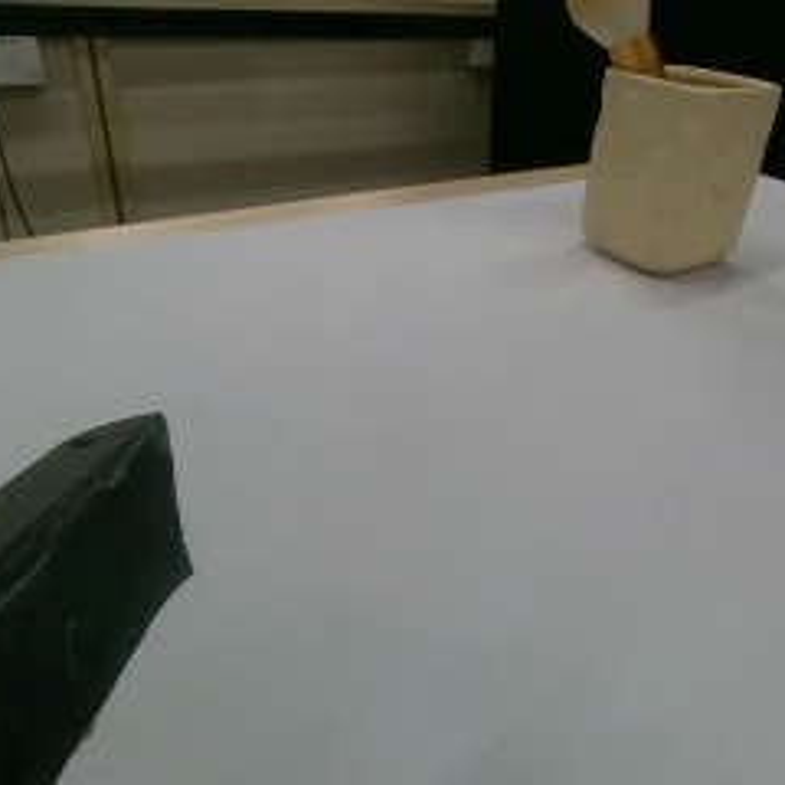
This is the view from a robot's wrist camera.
Input: Would you mind estimating how wide the cup near (685, 125) is, in cm? Answer in a sentence.
Output: The cup near (685, 125) is approximately 9.7 centimeters in width.
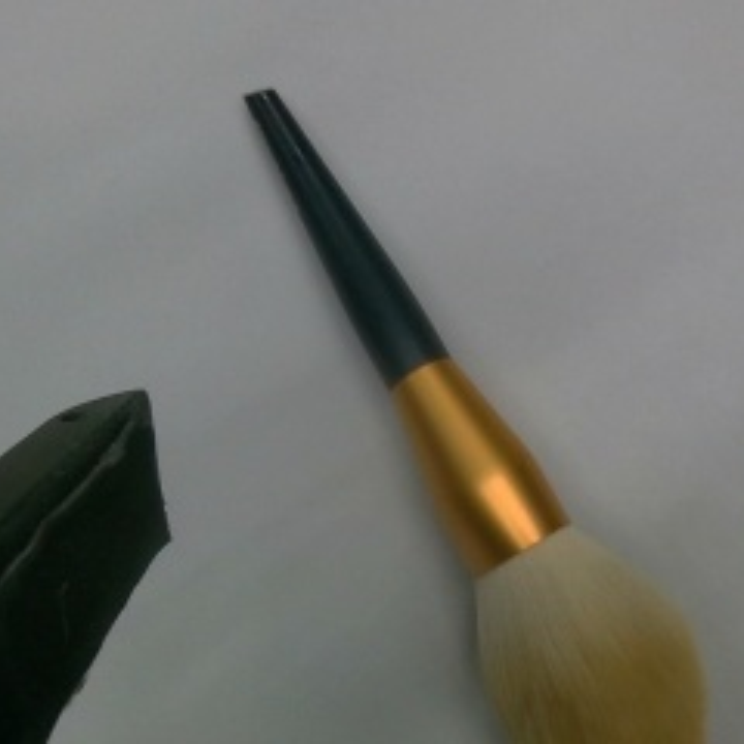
Input: Would you mind estimating how wide the gold ferrule near (494, 500) is, in cm? Answer in a sentence.
Output: The gold ferrule near (494, 500) is approximately 2.1 centimeters in width.
